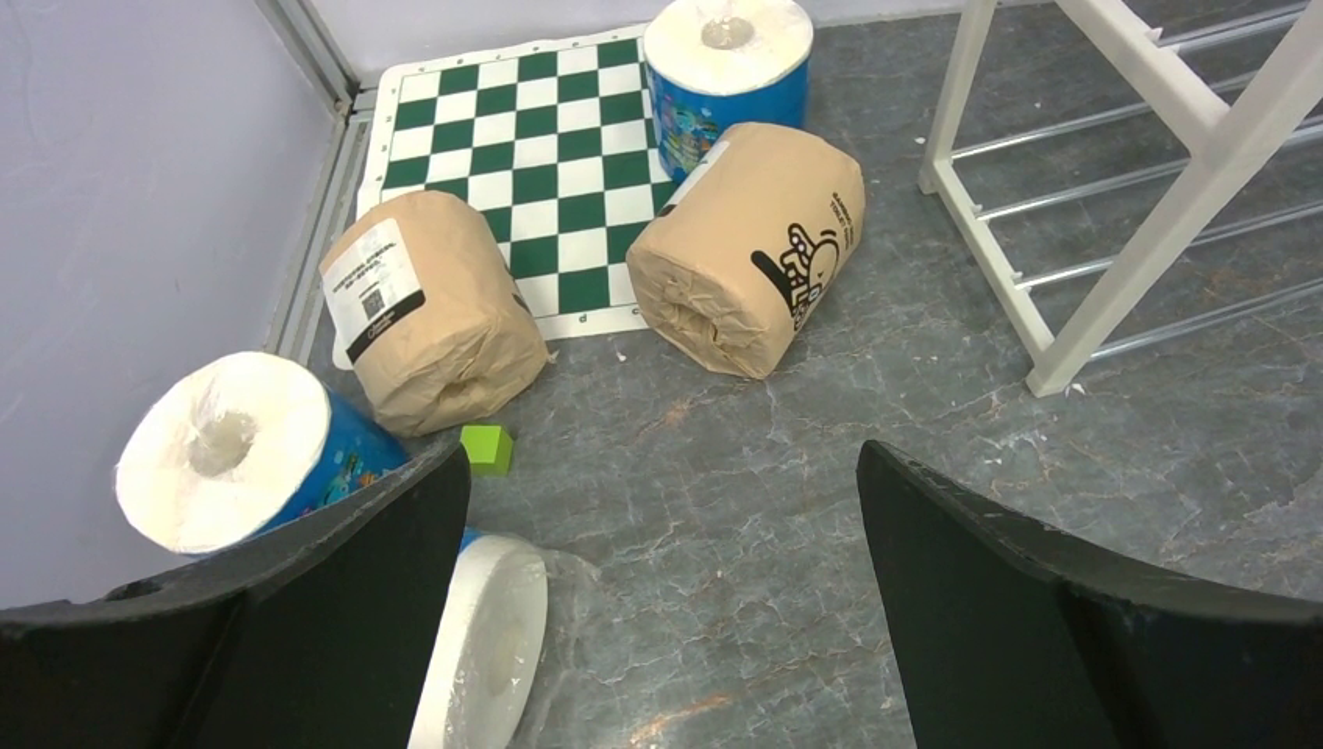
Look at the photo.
Cutting the photo along a vertical line between the tan paper-wrapped roll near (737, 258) and the small green block near (489, 443), which half, left or right, would the small green block near (489, 443) end up in?

left

Which direction should the small green block near (489, 443) be nudged, left or right, to bring it sideways toward the tan paper-wrapped roll in the picture?

right

